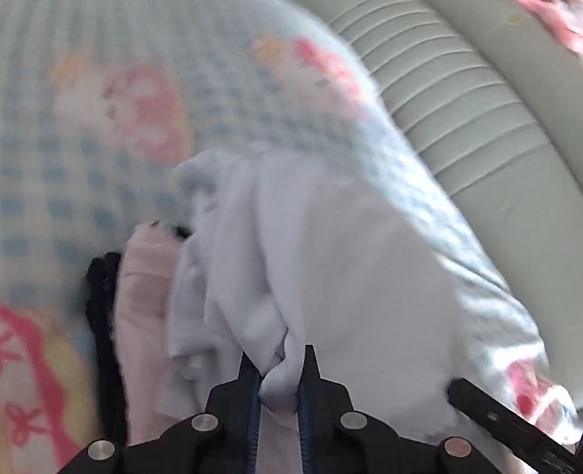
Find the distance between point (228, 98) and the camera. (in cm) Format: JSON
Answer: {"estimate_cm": 33.1}
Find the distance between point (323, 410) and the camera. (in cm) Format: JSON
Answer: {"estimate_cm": 8.1}
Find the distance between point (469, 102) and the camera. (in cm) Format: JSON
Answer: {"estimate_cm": 58.3}
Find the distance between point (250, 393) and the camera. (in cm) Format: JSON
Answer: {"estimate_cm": 8.9}
